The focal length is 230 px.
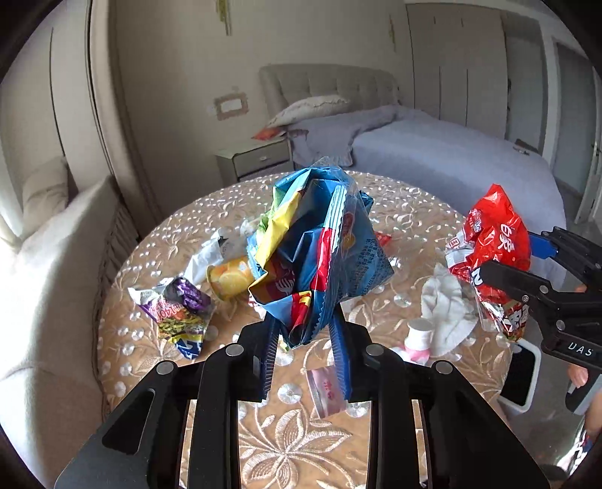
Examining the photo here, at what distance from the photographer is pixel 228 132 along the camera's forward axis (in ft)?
5.19

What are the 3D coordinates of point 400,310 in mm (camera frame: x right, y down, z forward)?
(125, 74, 269)

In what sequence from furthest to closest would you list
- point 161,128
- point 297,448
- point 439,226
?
point 161,128 > point 439,226 > point 297,448

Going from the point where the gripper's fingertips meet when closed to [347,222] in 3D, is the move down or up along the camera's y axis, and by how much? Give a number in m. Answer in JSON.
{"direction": "up", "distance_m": 0.047}

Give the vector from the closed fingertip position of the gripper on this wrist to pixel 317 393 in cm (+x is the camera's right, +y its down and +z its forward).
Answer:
(1.4, 9.0, 4.6)

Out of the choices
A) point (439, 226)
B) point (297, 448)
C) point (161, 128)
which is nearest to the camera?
point (297, 448)

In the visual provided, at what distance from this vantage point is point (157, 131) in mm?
1229

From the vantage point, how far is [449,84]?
2.11 meters

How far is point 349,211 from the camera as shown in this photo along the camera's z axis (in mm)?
96

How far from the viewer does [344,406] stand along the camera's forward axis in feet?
0.60

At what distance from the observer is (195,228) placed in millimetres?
481

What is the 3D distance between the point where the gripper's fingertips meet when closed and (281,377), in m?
0.14

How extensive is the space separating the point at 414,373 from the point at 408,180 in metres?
1.11

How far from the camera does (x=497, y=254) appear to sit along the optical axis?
0.12m

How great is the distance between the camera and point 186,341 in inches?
9.23

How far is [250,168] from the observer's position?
1.49 m

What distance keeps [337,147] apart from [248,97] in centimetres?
92.8

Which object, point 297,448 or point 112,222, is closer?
point 297,448

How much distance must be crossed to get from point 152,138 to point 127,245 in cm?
99.1

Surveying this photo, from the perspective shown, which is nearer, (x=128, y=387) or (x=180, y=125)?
(x=128, y=387)

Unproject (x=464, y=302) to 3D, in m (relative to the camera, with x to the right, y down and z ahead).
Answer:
(0.188, 0.058, 0.216)

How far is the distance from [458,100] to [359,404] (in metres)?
3.66

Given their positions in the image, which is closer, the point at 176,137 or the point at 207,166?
the point at 176,137

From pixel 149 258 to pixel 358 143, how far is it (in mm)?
1153

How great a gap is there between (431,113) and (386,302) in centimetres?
365.7

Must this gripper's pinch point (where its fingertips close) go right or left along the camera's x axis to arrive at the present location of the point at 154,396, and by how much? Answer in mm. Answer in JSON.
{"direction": "left", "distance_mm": 45}

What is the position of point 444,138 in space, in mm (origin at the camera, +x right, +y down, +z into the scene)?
(927, -738, 1160)
